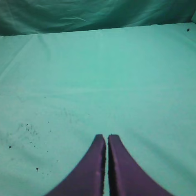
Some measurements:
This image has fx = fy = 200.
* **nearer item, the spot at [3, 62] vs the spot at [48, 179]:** the spot at [48, 179]
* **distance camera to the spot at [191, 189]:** 8.8 inches
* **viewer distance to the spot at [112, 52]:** 19.9 inches
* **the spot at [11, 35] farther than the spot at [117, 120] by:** 15.6 inches
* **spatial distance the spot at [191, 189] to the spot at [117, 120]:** 5.4 inches
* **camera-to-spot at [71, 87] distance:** 16.0 inches
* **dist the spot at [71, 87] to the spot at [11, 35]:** 17.5 inches
